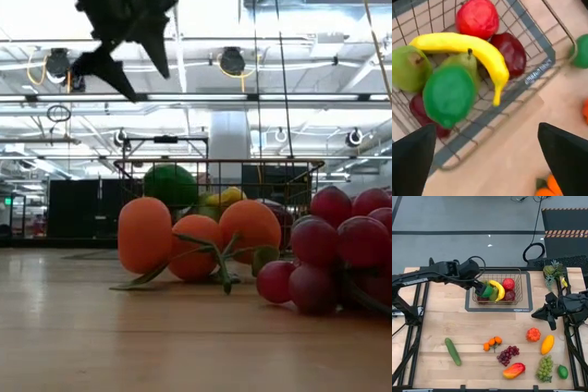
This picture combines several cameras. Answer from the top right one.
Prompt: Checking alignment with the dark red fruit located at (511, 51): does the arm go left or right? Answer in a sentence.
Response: To bring the tool in line with the dark red fruit located at (511, 51), nudge it right.

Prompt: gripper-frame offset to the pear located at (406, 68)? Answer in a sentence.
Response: Your fingertips get to the pear located at (406, 68) if you move the hand 10.3 cm left, 1.0 cm up and 15.7 cm forward.

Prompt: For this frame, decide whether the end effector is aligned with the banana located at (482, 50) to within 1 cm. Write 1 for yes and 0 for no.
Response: 0

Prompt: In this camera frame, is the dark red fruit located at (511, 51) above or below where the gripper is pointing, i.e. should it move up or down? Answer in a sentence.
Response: In the camera picture, the jaws need to travel toward the dark red fruit located at (511, 51) by going up.

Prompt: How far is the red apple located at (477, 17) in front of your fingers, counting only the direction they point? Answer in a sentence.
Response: To be level with the red apple located at (477, 17), the gripper must still advance 22.8 cm.

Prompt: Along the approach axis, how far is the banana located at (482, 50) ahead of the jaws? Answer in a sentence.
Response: Projected onto the approach axis, the distance from the fingertips to the banana located at (482, 50) comes to 18.8 cm.

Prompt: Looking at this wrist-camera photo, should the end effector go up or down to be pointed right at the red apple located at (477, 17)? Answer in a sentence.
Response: In the wrist camera image, pointing straight at the red apple located at (477, 17) requires the gripper to move up.

